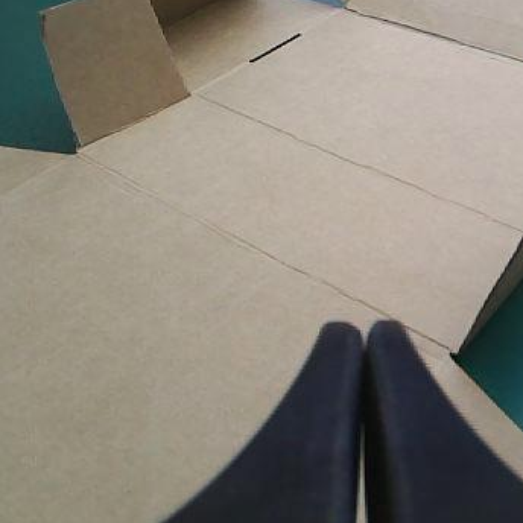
gripper advance to level with the box at (x=397, y=137): 36 centimetres
the box at (x=397, y=137) lateral offset from jaws: right: 3 centimetres
